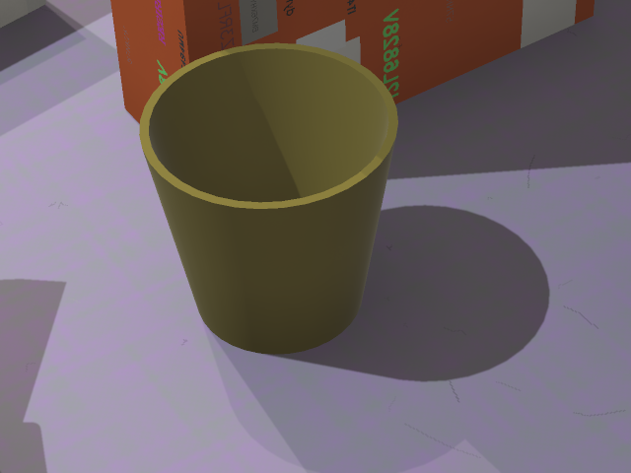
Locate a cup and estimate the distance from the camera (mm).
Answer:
[272,153], 628 mm

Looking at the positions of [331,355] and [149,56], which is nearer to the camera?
[331,355]

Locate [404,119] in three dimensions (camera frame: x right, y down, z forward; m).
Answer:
(0.034, -0.045, 0.697)

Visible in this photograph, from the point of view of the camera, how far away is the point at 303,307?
59.1cm

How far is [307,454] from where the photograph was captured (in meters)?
0.58

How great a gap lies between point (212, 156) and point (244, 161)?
1.3 cm

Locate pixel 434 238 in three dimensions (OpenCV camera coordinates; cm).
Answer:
(4.2, 0.1, 64.8)

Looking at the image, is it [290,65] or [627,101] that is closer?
[290,65]

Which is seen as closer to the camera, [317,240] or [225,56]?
[317,240]

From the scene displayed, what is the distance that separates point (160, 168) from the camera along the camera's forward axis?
0.56 metres

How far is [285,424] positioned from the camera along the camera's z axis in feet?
1.93

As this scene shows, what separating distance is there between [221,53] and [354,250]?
0.266 feet

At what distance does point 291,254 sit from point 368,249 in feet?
0.12

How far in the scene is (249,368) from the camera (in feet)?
1.99

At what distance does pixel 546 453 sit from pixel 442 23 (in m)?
0.19

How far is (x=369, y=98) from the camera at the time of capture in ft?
1.95

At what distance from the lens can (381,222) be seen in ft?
2.15

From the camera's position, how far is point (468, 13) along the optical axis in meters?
0.70
